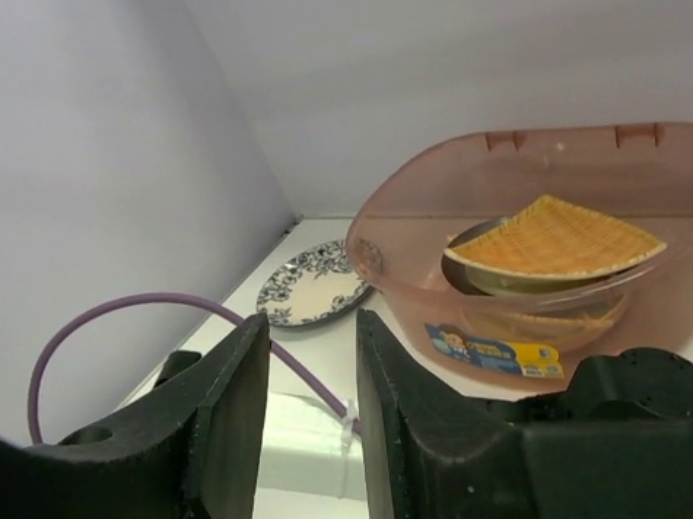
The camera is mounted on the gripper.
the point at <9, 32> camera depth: 79.4 centimetres
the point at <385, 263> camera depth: 76.5 centimetres
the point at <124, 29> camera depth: 92.9 centimetres
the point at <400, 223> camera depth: 81.2 centimetres
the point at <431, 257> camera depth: 84.7 centimetres
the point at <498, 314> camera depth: 53.7 centimetres
